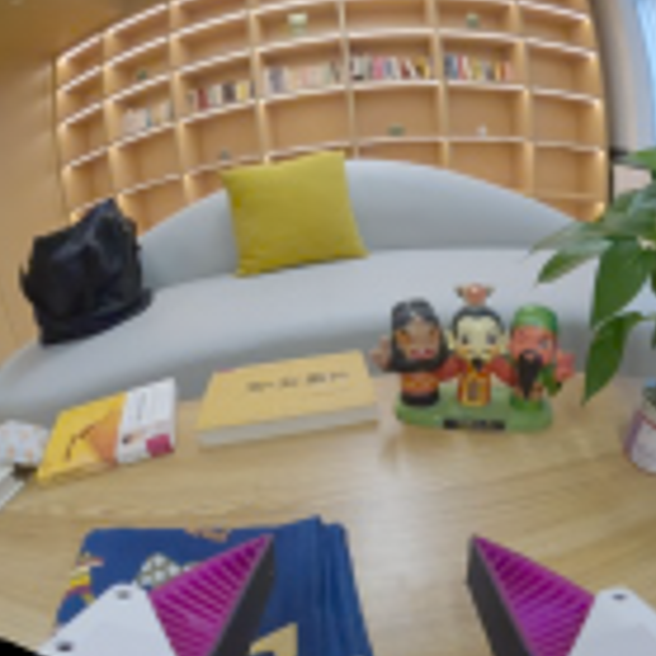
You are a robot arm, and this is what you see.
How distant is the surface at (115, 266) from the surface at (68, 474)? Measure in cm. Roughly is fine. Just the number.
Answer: 77
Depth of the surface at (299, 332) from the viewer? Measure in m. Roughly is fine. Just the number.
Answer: 0.87
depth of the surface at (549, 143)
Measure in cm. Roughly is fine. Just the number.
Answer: 237
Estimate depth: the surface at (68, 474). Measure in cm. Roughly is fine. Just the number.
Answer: 40
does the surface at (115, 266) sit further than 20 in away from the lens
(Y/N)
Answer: Y
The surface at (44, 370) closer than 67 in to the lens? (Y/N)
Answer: Y
